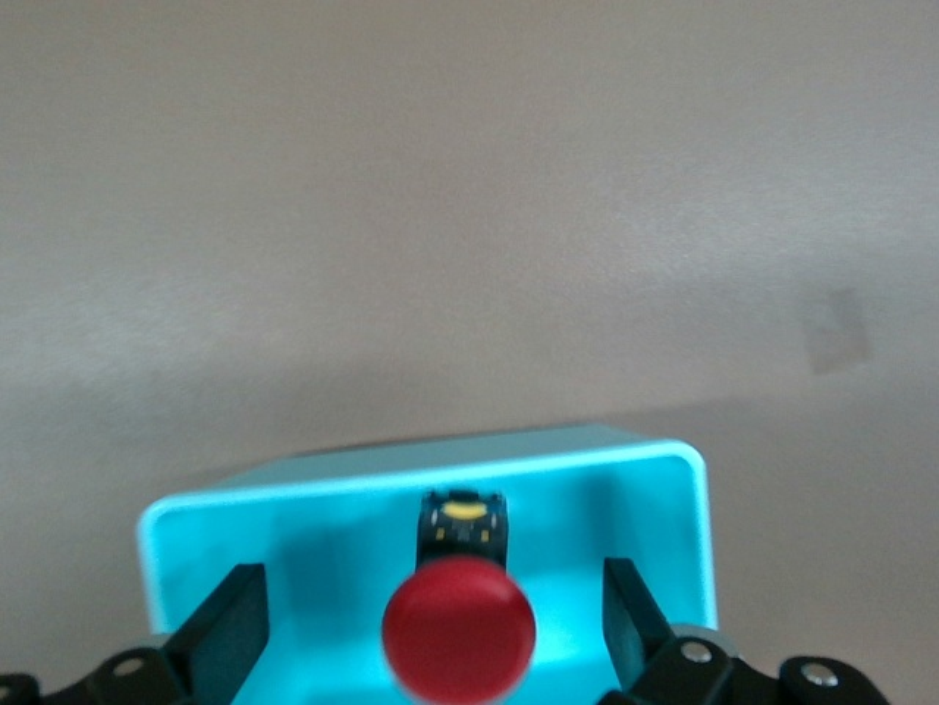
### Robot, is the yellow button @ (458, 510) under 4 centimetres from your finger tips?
Yes.

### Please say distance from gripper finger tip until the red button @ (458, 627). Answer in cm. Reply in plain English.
Straight-line range from the fingertips to the red button @ (458, 627): 3.1 centimetres.

